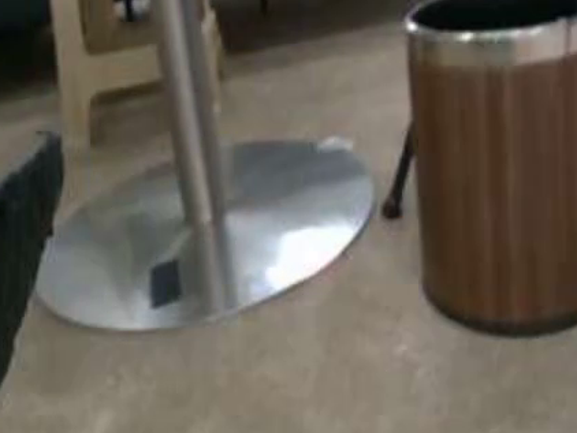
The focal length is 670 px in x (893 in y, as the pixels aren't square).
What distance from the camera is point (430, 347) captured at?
2.703 ft

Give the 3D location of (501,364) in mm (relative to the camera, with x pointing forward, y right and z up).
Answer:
(781, 248, -129)

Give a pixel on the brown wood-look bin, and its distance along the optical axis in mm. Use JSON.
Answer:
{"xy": [514, 150], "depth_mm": 705}

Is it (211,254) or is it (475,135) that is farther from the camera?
(211,254)

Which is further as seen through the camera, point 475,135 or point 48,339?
point 48,339

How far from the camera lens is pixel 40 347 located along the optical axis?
0.96 m

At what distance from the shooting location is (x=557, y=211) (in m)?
0.73

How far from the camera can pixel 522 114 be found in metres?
0.68

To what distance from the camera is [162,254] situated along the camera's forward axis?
1.09 metres

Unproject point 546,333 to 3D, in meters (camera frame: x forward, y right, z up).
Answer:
(0.793, 0.306, -0.104)

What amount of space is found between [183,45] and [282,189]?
267mm

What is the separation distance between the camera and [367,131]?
139.6 cm

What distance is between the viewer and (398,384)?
0.78 m

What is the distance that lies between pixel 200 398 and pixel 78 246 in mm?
435

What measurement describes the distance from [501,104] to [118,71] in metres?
1.09

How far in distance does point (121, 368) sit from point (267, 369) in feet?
0.67

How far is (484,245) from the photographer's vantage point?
29.77 inches

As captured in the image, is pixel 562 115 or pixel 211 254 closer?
pixel 562 115
